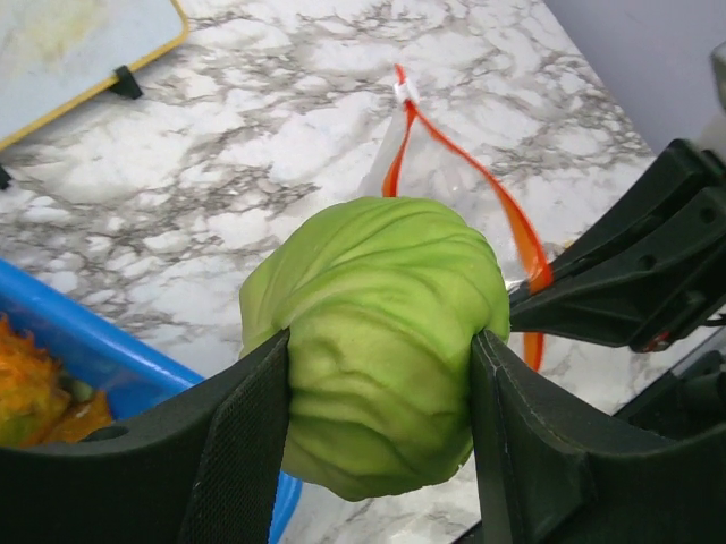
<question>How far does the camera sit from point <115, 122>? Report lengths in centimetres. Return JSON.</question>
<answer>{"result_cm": 51.3}</answer>
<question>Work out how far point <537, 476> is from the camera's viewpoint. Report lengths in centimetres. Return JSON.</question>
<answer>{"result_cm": 7.1}</answer>
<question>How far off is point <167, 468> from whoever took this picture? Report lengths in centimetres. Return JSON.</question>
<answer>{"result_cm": 6.7}</answer>
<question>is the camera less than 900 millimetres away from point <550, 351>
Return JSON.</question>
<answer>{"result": true}</answer>
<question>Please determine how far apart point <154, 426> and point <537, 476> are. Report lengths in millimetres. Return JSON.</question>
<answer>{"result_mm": 59}</answer>
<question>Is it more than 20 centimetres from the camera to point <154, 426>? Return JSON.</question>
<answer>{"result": false}</answer>
